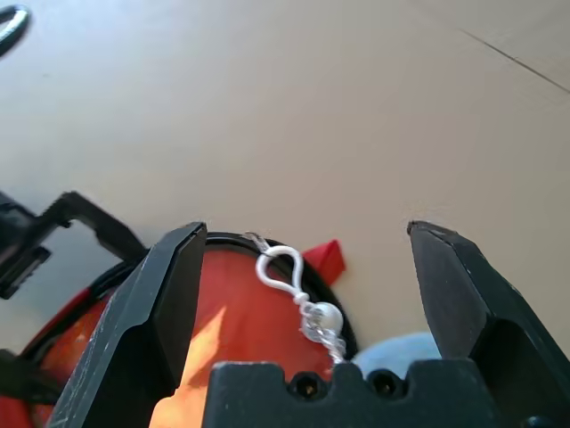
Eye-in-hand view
measured depth of the surface at (x=333, y=318) (inches) ... 7.6
measured depth of the surface at (x=180, y=286) (inches) ... 3.8
measured depth of the surface at (x=473, y=304) (inches) ... 3.1
measured depth of the surface at (x=74, y=411) (inches) ... 2.4
measured depth of the surface at (x=36, y=380) (inches) ... 7.1
measured depth of the surface at (x=240, y=248) (inches) ... 9.2
the surface at (x=104, y=286) observed depth (inches) ... 8.6
the surface at (x=180, y=286) to the surface at (x=36, y=380) straight line (inches) ... 5.7
